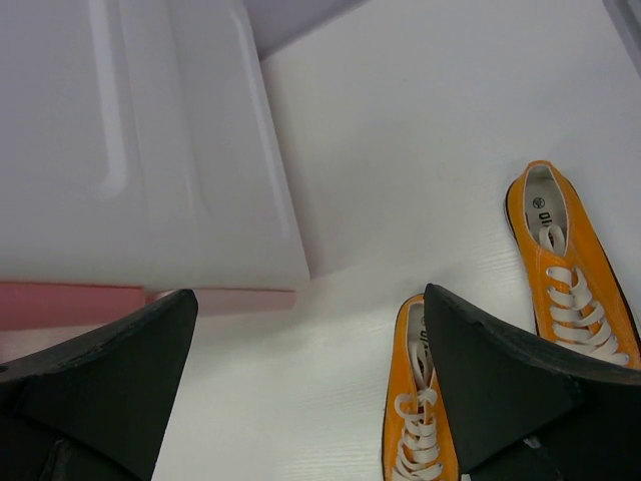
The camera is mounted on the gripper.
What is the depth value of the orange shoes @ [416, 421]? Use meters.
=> 0.374
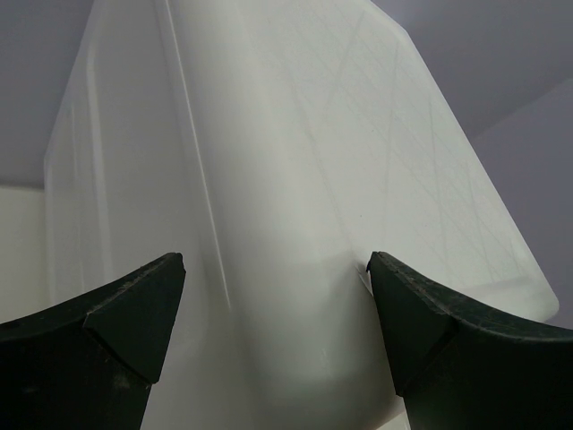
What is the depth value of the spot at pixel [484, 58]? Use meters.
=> 0.560
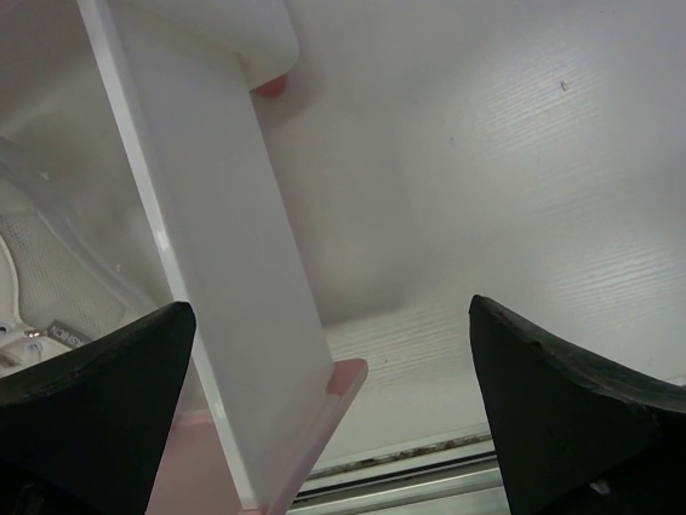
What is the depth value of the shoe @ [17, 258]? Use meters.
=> 0.289
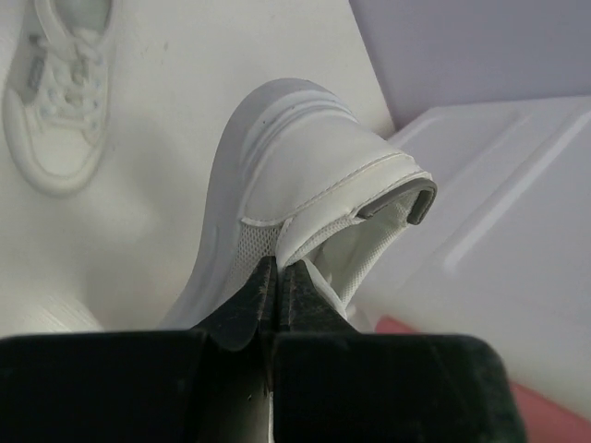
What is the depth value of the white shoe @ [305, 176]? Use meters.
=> 0.148
